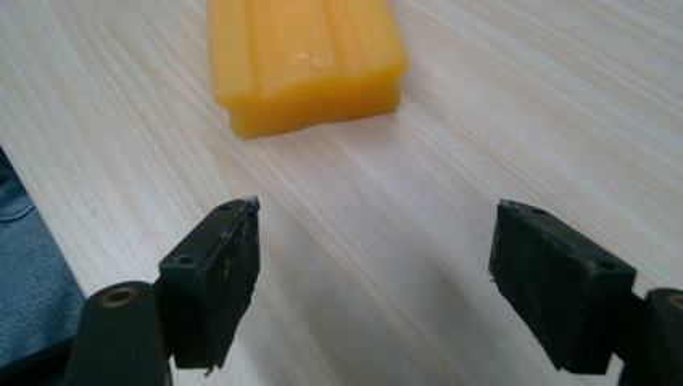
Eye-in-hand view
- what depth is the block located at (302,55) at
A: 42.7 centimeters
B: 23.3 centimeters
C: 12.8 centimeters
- C
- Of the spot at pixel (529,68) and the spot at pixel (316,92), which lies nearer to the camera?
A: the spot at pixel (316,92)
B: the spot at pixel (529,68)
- A
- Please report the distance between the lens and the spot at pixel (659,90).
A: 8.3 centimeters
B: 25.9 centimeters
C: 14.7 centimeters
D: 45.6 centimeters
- C
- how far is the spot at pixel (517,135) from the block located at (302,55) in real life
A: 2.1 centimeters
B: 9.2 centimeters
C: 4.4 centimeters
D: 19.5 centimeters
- B
